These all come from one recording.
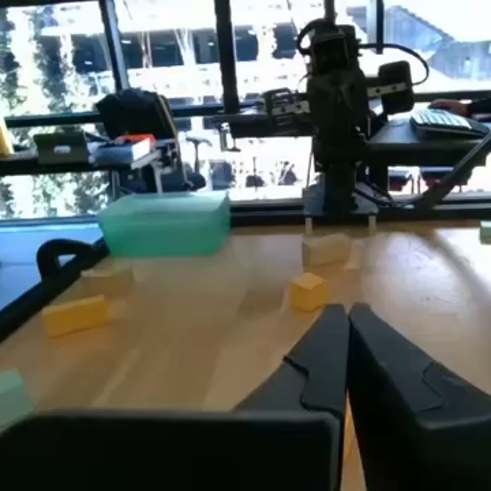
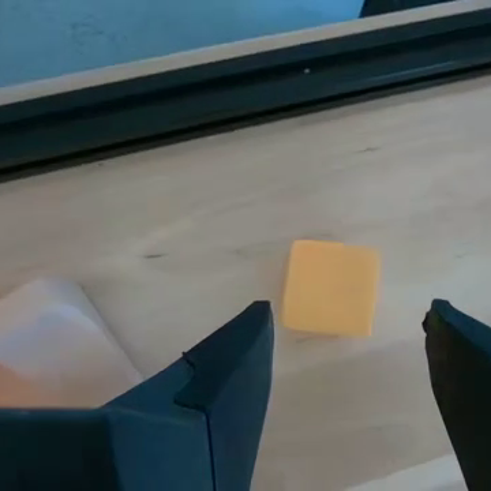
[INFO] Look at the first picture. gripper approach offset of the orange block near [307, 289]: 34.1 centimeters.
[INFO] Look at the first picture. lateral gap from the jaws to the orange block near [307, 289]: Left by 0.8 centimeters.
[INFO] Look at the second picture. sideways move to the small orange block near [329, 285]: Left by 0.2 centimeters.
